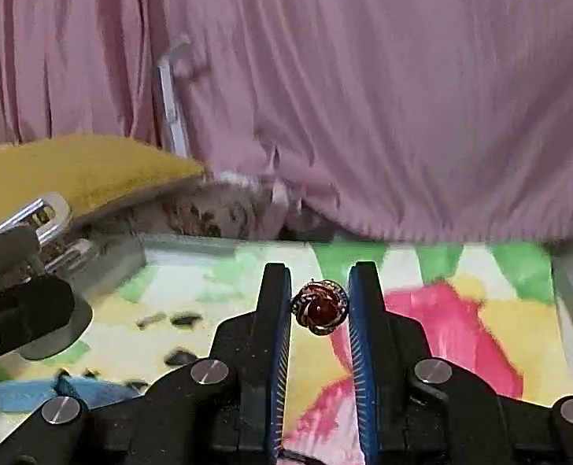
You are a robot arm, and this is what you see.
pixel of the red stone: (318, 308)
